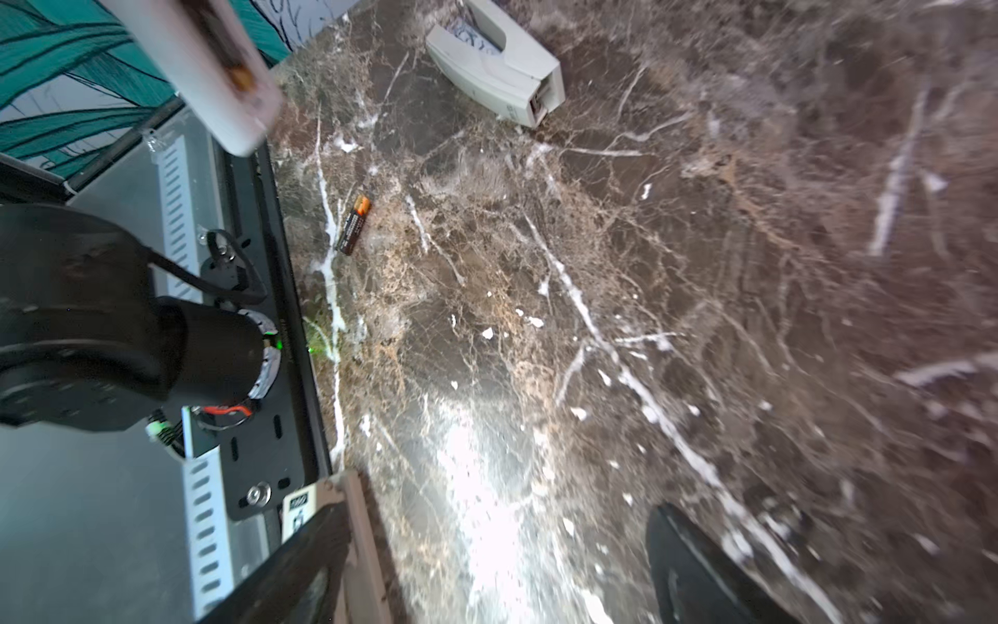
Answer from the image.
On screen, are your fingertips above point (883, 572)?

yes

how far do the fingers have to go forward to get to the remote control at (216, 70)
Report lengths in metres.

0.151

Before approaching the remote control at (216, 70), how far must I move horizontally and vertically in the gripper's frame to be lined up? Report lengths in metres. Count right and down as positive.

-0.138, -0.115

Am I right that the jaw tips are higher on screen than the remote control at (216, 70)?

no

